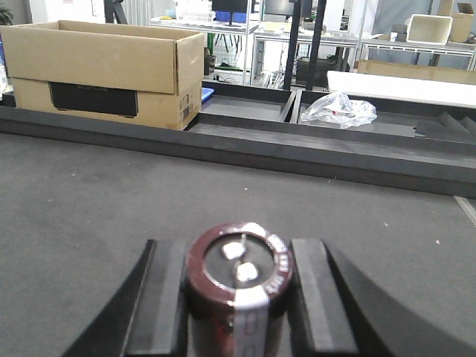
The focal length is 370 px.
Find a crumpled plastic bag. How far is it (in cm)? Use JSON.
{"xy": [338, 110], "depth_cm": 157.4}
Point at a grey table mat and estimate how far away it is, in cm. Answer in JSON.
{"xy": [89, 194], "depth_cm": 78.0}
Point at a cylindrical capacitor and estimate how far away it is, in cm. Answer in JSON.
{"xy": [239, 277], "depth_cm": 9.5}
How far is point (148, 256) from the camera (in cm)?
10.2
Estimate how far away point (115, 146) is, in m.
1.00
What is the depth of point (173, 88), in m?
0.93
